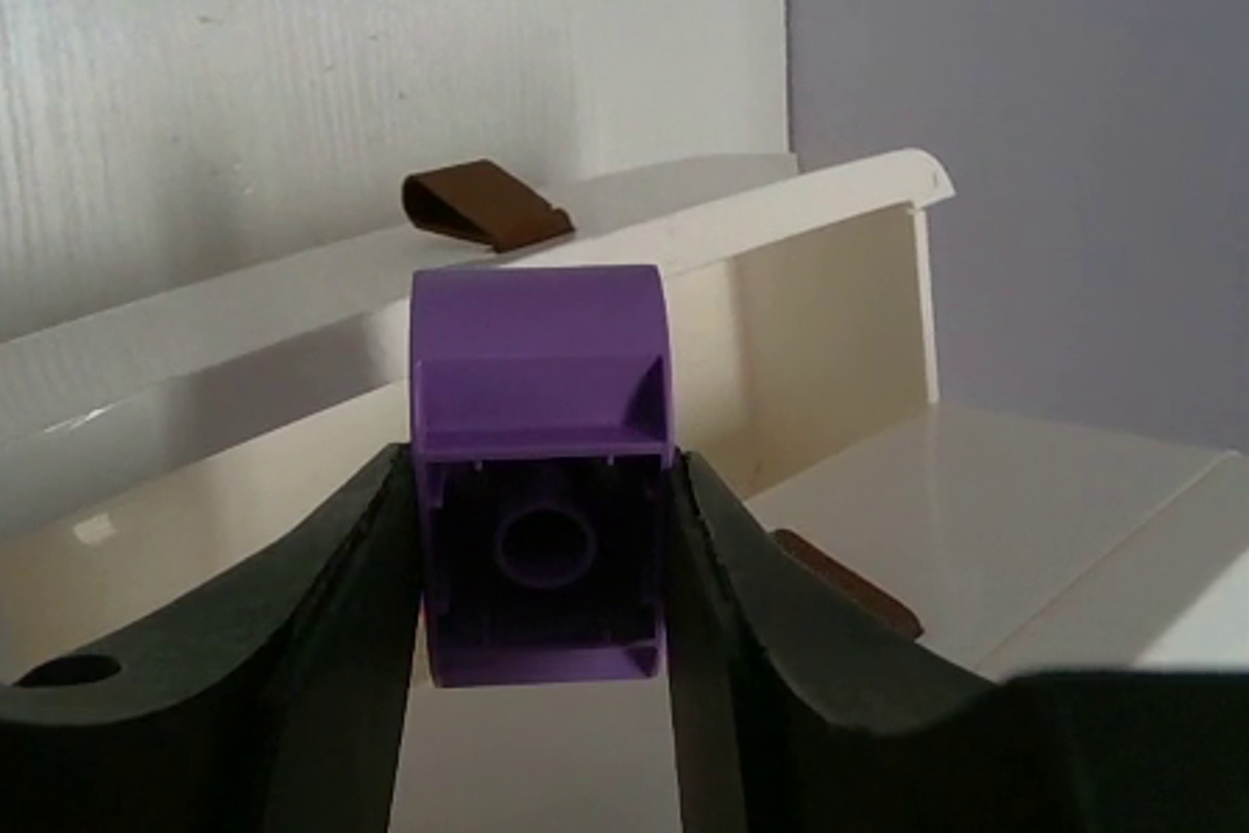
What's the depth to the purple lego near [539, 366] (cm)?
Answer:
The purple lego near [539, 366] sits about 13.3 centimetres away.
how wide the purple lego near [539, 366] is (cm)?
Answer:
About 3.1 centimetres, judging by the image.
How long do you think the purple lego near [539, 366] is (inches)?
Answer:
I'd put the purple lego near [539, 366] at 2.1 inches.
